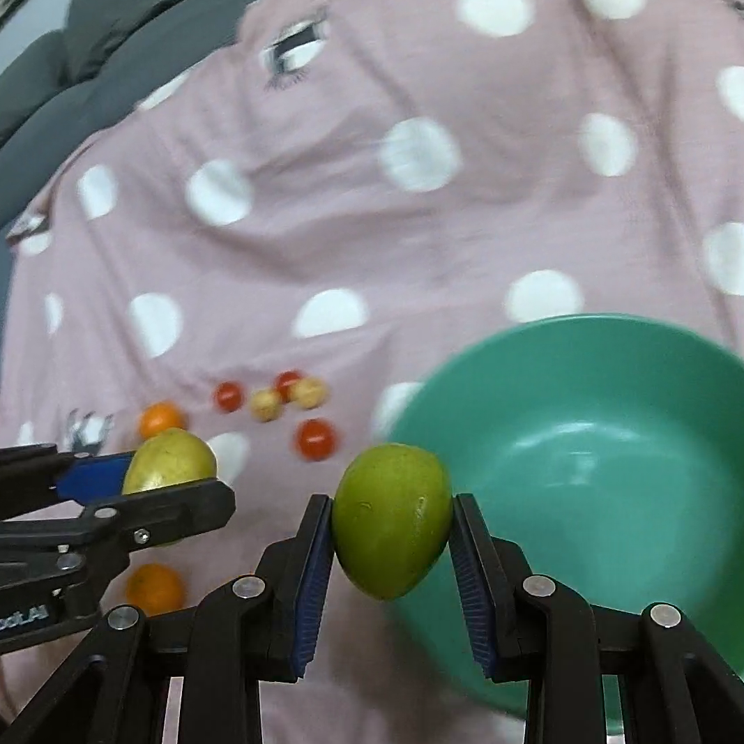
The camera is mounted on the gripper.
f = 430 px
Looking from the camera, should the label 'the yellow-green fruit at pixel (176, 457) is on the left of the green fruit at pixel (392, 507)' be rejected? no
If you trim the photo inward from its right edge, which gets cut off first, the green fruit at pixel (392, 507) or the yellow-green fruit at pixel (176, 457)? the green fruit
